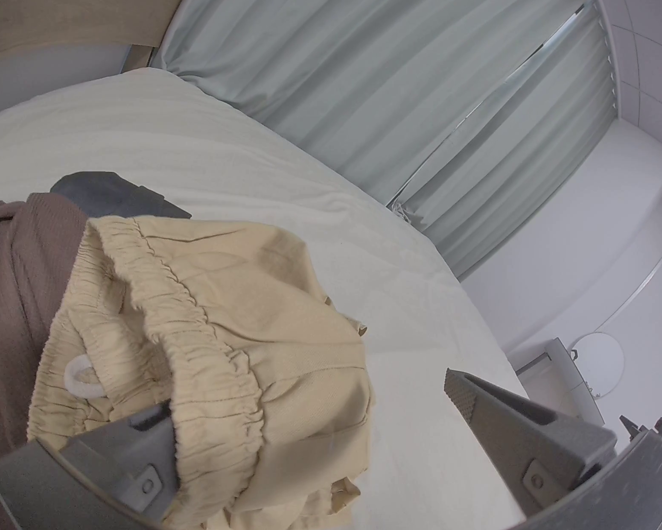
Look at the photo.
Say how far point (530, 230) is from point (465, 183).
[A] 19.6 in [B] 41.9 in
[B] 41.9 in
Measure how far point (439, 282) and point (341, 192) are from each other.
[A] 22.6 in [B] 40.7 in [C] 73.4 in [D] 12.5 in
[A] 22.6 in
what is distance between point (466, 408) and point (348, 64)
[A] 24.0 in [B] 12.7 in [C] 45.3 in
[C] 45.3 in
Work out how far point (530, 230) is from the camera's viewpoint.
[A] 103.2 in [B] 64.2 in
[B] 64.2 in
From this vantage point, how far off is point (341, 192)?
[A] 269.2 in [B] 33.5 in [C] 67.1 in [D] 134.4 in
[B] 33.5 in
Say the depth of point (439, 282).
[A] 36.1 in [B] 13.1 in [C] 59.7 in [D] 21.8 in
[A] 36.1 in
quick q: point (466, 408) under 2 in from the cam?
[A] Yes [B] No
[B] No
